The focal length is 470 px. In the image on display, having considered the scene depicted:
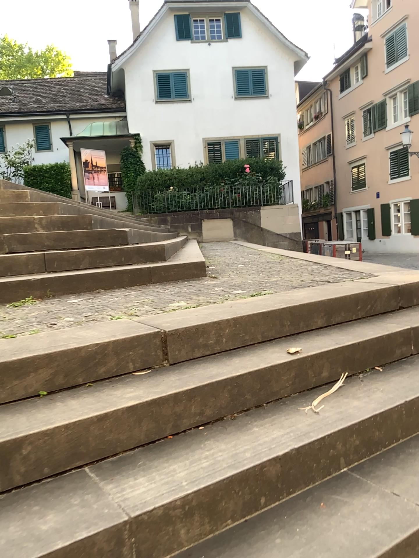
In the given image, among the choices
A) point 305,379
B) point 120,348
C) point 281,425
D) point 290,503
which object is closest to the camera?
point 290,503

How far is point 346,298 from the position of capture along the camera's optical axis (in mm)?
2502

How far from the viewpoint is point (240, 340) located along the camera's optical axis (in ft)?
6.89

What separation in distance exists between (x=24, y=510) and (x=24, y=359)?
53 centimetres

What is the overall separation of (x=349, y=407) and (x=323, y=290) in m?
0.95

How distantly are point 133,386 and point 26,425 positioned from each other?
1.26ft

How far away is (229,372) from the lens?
1712mm

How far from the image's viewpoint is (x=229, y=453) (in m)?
1.42

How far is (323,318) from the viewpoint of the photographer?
2.40 metres

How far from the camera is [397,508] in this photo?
1329mm

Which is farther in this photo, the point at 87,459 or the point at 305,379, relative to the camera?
the point at 305,379

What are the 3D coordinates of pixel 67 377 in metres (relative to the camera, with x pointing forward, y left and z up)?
(1.67, 0.51, -0.37)

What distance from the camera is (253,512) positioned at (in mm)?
1348

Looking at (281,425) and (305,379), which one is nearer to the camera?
(281,425)

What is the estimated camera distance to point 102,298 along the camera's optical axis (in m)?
2.72

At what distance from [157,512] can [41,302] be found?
175 cm

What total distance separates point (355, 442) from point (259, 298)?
929 mm

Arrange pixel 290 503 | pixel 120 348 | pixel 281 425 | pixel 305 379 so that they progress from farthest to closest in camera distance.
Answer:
pixel 305 379, pixel 120 348, pixel 281 425, pixel 290 503

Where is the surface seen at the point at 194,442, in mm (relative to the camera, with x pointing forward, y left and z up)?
(1506, 46, -549)

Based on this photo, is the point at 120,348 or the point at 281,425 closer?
the point at 281,425

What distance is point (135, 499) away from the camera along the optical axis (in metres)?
1.20

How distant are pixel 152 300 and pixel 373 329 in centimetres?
116

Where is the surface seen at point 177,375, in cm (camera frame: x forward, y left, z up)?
(175, 12, -38)
